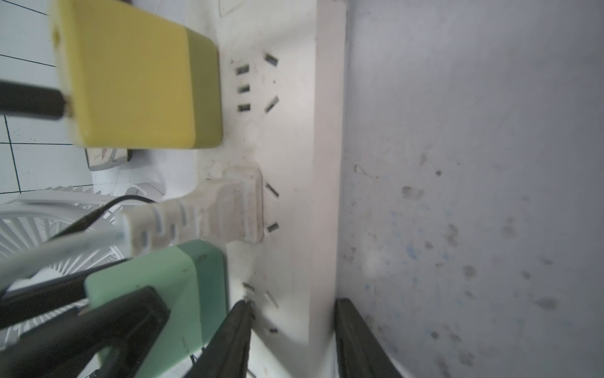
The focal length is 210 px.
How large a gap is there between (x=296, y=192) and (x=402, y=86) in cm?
5.1

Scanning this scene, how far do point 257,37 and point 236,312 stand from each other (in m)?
0.093

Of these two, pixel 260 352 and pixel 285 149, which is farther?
pixel 260 352

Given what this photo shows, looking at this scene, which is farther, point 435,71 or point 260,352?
point 260,352

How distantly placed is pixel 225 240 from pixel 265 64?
5.9 cm

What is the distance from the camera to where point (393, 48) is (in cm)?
7.4

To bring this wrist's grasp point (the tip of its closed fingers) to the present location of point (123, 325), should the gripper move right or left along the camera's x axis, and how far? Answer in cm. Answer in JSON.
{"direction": "left", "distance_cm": 5.5}

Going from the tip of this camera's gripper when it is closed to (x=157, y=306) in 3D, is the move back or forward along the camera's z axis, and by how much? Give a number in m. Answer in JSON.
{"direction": "back", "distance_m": 0.024}

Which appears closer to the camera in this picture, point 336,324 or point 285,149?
point 285,149

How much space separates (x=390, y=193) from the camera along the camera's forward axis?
0.080 meters

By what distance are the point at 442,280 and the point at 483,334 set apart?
18mm

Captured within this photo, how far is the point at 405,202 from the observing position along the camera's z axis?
0.077 metres

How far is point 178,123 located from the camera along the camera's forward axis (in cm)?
7.7

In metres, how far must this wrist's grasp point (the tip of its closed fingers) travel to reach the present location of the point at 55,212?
0.225

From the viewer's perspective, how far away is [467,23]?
62mm

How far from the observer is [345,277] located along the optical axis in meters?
0.095

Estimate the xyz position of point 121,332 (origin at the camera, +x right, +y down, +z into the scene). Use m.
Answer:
(-0.055, 0.042, 0.066)

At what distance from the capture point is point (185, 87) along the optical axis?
77mm

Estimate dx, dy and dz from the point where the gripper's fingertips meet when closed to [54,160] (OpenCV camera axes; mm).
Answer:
(-464, -102, 308)

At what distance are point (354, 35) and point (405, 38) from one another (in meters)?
0.019

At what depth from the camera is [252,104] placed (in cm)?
7.7

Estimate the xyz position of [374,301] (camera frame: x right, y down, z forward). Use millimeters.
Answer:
(33, 44, 88)

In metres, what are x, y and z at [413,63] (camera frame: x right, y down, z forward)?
(0.040, -0.039, 0.071)

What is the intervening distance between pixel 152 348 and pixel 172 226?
44 millimetres

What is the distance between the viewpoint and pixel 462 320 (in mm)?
70
